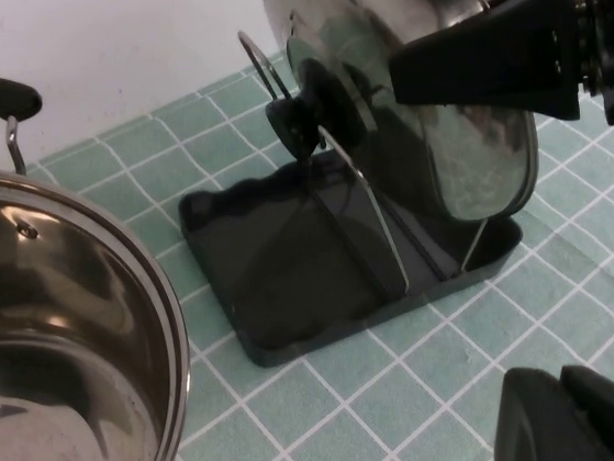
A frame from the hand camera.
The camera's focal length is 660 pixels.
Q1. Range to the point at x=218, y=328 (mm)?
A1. 442

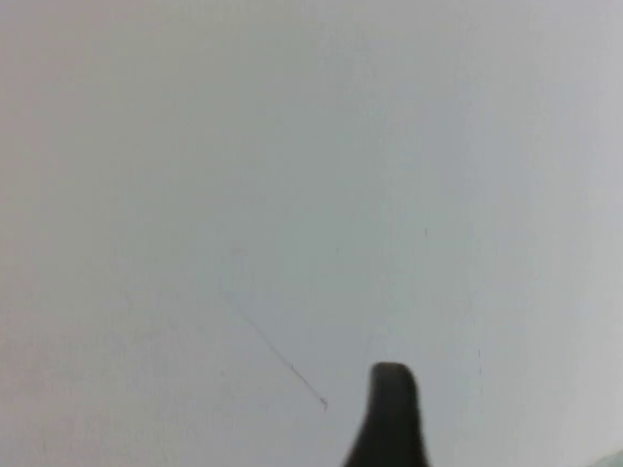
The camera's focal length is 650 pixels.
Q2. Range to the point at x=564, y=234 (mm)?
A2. 692

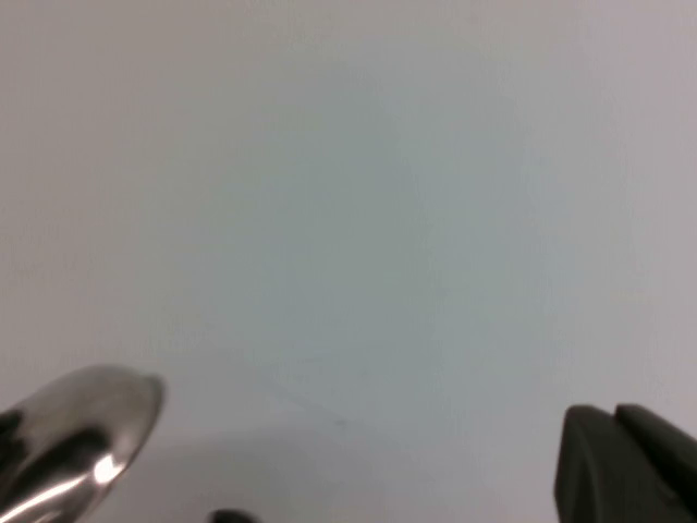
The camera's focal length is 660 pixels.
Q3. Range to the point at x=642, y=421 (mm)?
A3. 107

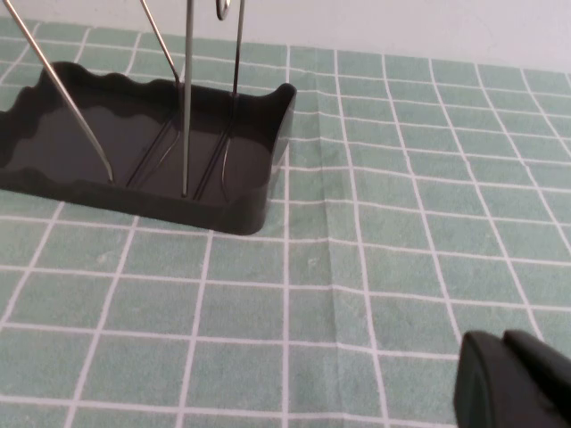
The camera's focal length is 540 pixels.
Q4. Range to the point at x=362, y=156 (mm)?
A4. 438

